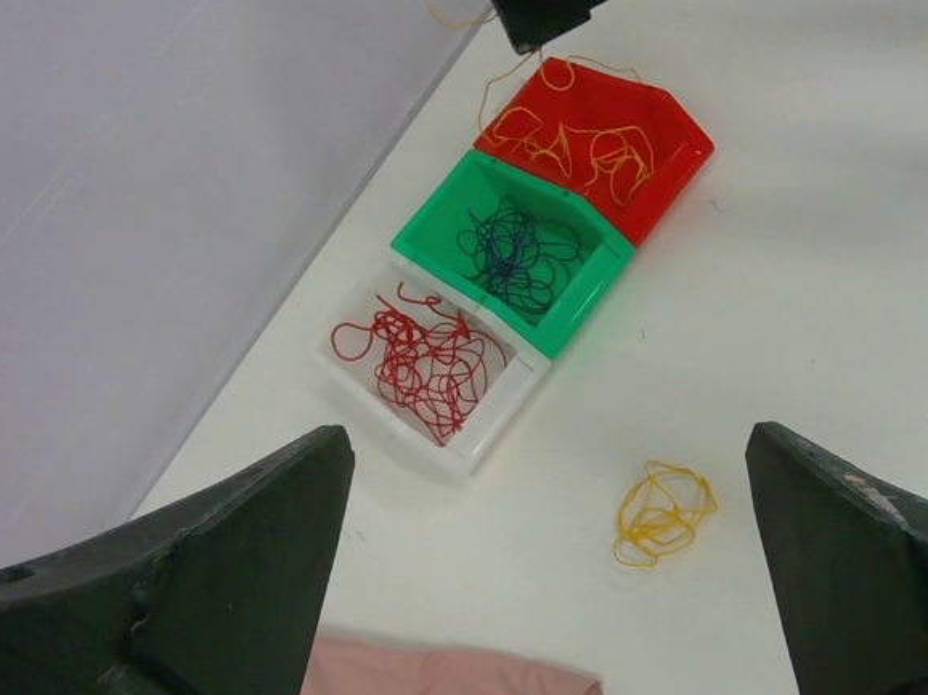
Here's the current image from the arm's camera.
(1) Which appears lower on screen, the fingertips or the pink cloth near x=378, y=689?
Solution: In the photo, the pink cloth near x=378, y=689 appears lower than the fingertips.
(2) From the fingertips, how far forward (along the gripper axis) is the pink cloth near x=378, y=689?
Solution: 4.8 centimeters.
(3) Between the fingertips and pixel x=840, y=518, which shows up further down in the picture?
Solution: Pixel x=840, y=518 is further down in the picture.
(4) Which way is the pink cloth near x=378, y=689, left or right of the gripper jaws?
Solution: I'd say left.
